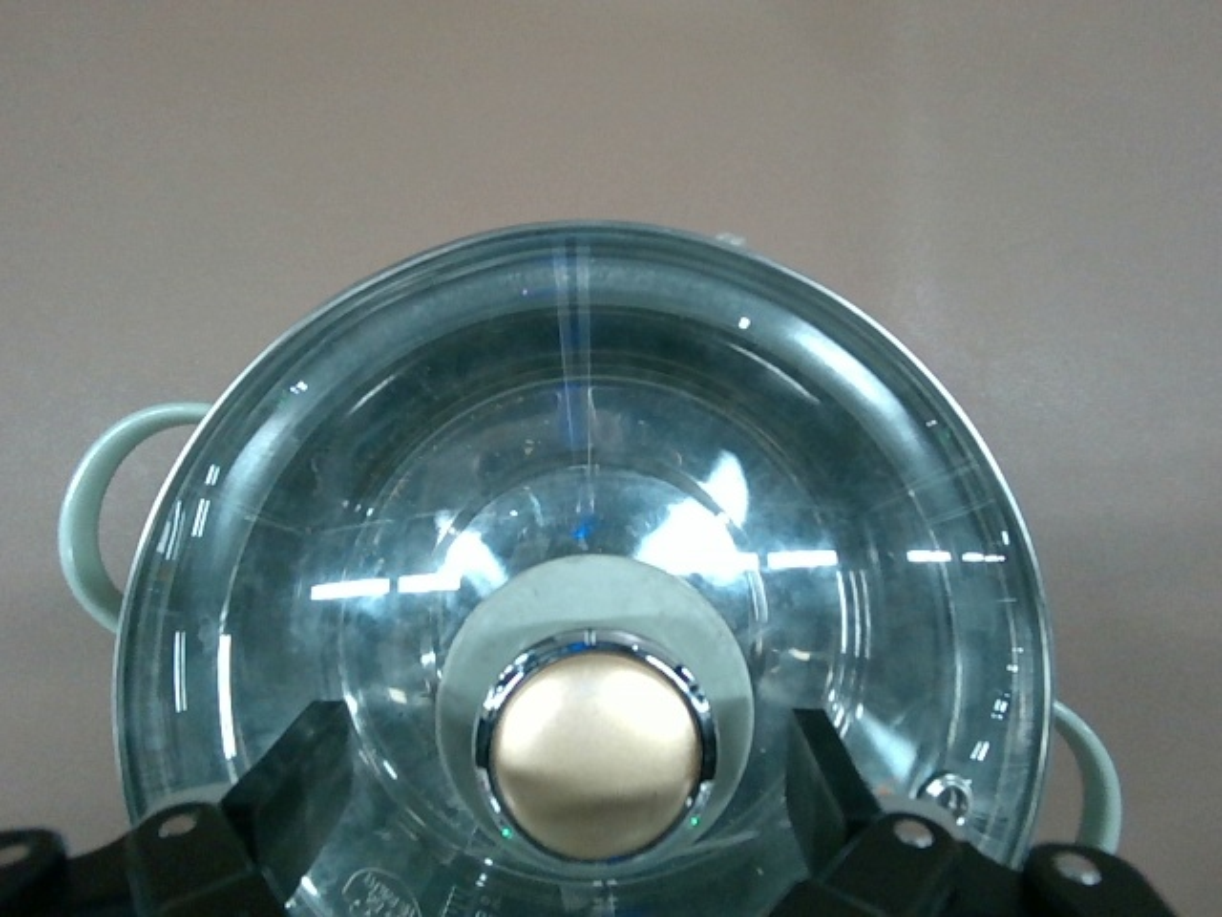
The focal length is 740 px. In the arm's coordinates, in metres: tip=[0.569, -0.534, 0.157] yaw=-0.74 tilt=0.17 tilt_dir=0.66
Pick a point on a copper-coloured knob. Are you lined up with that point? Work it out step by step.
Copper-coloured knob: at (594, 751)
Going straight down, the gripper lands at: (570, 746)
Error right in the picture ≈ 0.005 m
Error up in the picture ≈ 0.010 m
Picture right, in the arm's axes = (cos(yaw), sin(yaw)) = (cos(-0.74), sin(-0.74)) = (0.738, -0.674)
Picture up, in the arm's axes = (-sin(yaw), cos(yaw)) = (0.674, 0.738)
Move = error right × picture right + error up × picture up = 0.005 × (0.738, -0.674) + 0.010 × (0.674, 0.738) = (0.010, 0.004) m
Target = tip + move = (0.569, -0.534) + (0.010, 0.004) = (0.579, -0.530) m
Length of the move = √(0.010² + 0.004²) = 0.011 m
Lined up (within 0.02 m)? 0.011 < 0.02, so yes
